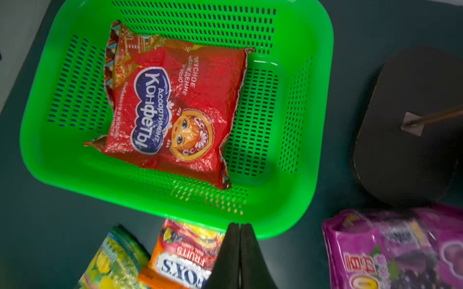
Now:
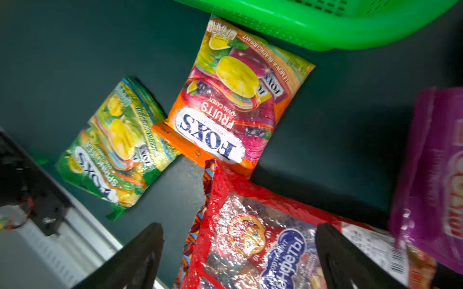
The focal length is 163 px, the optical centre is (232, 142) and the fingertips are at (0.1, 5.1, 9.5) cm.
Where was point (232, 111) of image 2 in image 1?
[202, 251]
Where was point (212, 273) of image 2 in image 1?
out of view
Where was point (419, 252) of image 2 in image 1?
out of view
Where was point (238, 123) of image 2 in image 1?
[207, 260]
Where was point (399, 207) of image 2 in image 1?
out of view
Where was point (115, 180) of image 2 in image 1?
out of view
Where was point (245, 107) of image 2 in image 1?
[210, 246]
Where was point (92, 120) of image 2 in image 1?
[83, 279]
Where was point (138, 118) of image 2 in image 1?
[125, 271]
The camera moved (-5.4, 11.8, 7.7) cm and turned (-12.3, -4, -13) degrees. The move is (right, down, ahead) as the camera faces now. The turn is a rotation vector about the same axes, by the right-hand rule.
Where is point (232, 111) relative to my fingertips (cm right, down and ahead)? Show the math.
In image 1: (202, 251)
Lens distortion: small, but non-square pixels can throw off triangulation
Depth by eye ~ 19.0 cm
Right of the camera ~ 0.0 cm
Down from the camera ~ -3.4 cm
Offset = (right, down, depth) - fingertips = (0.0, -3.4, 19.0) - (0.1, 5.1, 9.5) = (-0.1, -8.5, 9.5) cm
Is that point where the fingertips would close? no
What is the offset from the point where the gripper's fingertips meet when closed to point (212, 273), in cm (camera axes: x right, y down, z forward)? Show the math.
In image 1: out of view, so can't triangulate
Depth by eye ~ 17.7 cm
Right of the camera ~ -2.2 cm
Down from the camera ~ 13.4 cm
Offset = (right, down, depth) - fingertips = (-2.2, 13.4, 17.7) - (0.1, 5.1, 9.5) = (-2.3, 8.3, 8.2) cm
Is that point where the fingertips would close? no
